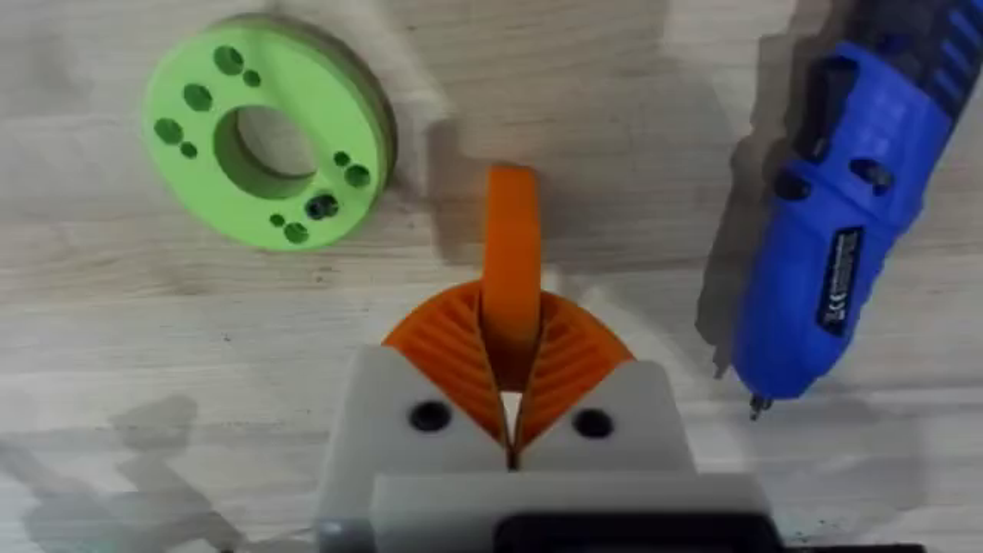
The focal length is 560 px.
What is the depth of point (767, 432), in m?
0.326
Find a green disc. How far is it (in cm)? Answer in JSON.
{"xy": [254, 63], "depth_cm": 19.1}
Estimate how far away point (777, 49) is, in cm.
20.7
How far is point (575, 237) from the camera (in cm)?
25.3
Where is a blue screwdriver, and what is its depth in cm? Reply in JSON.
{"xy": [893, 83], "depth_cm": 17.9}
